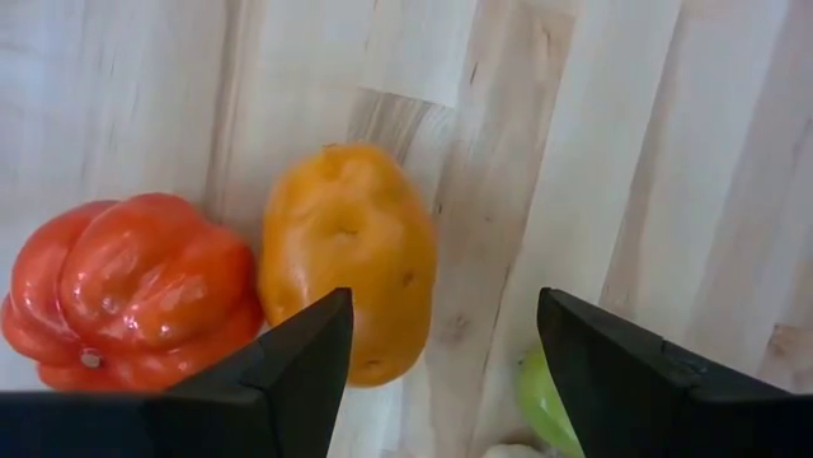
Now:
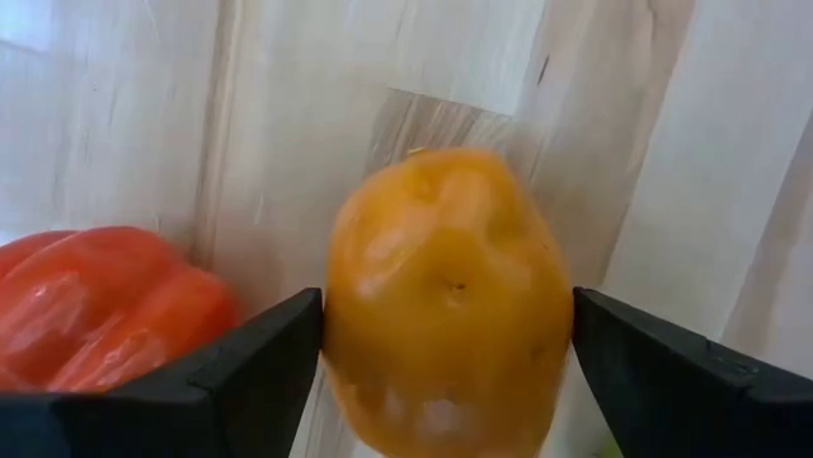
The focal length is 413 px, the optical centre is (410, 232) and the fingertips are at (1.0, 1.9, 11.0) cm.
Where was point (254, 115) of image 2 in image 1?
[255, 109]
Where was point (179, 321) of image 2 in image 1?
[208, 264]
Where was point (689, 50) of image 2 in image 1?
[571, 60]
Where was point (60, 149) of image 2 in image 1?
[89, 139]
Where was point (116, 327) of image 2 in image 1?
[165, 269]
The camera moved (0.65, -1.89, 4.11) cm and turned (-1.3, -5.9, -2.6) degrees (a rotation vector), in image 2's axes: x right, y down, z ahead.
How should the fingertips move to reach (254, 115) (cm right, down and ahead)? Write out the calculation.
In image 1: (255, 109)
Lens distortion: small
With the camera's turn undone = (255, 109) rotated by (1.3, 5.9, 2.6) degrees = (307, 97)
Parallax in x = 307 − 254 = 53 px
Pixels from centre = 307 − 410 = -103 px
Depth = (focal length × move right − pixels from centre × move ahead) / parallax = (413 × 0.65 − (-103) × 4.11) / 53 = (268.45 − (-423.33)) / 53 = 691.78 / 53 = 13.1 cm
Right of the camera = (x − centre x) × depth / focal length = (254 − 410) × 13.1 / 413 = -4.9 cm
Down from the camera = (y − centre y) × depth / focal length = (115 − 232) × 13.1 / 413 = -3.7 cm
From the fingertips = (right, down, depth) − fingertips = (-4.9, -3.7, 13.1) − (1.0, 1.9, 11.0) = (-5.9, -5.6, 2.1) cm
Is that point where the fingertips would close? no
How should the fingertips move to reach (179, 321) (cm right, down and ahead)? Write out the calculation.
In image 1: (208, 264)
Lens distortion: small
With the camera's turn undone = (208, 264) rotated by (1.3, 5.9, 2.6) degrees = (258, 246)
Parallax in x = 258 − 179 = 79 px
Pixels from centre = 258 − 410 = -152 px
Depth = (focal length × move right − pixels from centre × move ahead) / parallax = (413 × 0.65 − (-152) × 4.11) / 79 = (268.45 − (-624.72)) / 79 = 893.17 / 79 = 11.3 cm
Right of the camera = (x − centre x) × depth / focal length = (179 − 410) × 11.3 / 413 = -6.3 cm
Down from the camera = (y − centre y) × depth / focal length = (321 − 232) × 11.3 / 413 = 2.4 cm
From the fingertips = (right, down, depth) − fingertips = (-6.3, 2.4, 11.3) − (1.0, 1.9, 11.0) = (-7.3, 0.5, 0.3) cm
Is that point where the fingertips would close? no
